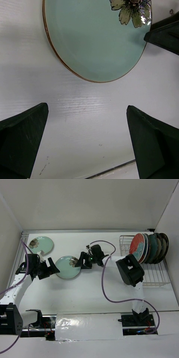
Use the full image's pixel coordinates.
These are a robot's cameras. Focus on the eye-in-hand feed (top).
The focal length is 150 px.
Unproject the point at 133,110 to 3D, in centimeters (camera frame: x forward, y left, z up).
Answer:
(12.6, -3.8, -1.8)

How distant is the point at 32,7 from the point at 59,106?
0.151 metres

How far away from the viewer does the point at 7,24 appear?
18.7 centimetres

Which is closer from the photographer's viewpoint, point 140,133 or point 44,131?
point 140,133

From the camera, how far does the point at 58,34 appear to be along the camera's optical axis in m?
0.214

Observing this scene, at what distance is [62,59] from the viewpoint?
222 mm

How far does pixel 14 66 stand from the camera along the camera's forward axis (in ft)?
0.668

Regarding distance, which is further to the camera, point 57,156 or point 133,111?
point 57,156

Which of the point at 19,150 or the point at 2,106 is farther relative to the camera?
the point at 2,106

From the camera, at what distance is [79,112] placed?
0.906 ft

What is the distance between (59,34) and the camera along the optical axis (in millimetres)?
216

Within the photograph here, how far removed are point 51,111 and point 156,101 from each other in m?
0.276

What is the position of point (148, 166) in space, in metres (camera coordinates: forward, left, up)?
(0.091, -0.037, -0.049)

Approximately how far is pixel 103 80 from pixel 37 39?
0.419 feet

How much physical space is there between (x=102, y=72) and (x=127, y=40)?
8.0 centimetres

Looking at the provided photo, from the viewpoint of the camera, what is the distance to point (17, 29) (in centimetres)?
19.3

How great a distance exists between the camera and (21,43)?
20.0 cm
